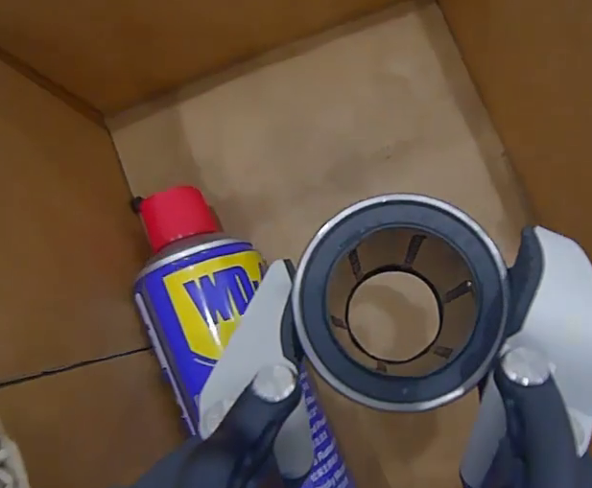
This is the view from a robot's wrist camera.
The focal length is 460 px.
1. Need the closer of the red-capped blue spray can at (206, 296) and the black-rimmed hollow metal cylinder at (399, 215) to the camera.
black-rimmed hollow metal cylinder
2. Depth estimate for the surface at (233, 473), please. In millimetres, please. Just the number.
77
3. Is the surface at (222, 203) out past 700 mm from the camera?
No
